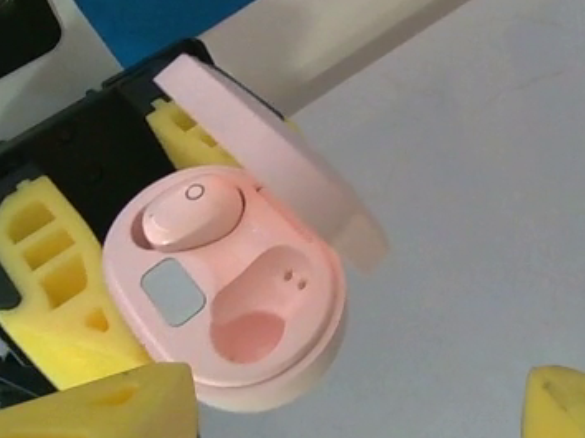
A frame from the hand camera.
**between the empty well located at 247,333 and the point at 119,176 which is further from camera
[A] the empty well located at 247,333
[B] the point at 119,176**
[B] the point at 119,176

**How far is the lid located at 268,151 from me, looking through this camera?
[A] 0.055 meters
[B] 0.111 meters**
[B] 0.111 meters

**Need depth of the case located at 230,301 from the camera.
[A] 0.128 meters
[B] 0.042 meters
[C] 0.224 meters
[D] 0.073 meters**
[A] 0.128 meters

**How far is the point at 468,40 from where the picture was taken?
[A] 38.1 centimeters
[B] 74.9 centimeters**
[B] 74.9 centimeters

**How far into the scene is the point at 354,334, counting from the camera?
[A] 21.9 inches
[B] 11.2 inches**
[A] 21.9 inches

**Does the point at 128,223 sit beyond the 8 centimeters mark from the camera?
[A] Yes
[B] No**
[A] Yes

